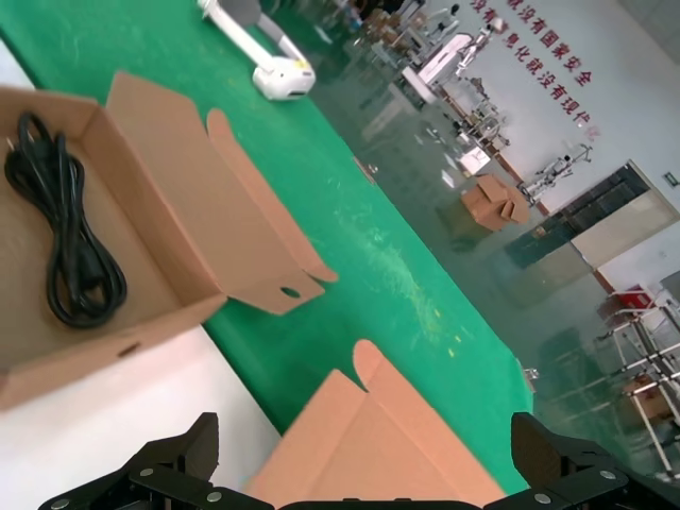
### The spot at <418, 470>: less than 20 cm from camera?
No

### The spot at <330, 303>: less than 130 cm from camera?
Yes

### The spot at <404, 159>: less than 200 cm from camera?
No

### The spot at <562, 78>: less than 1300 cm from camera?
Yes

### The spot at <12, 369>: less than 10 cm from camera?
No

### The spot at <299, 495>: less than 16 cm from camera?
No

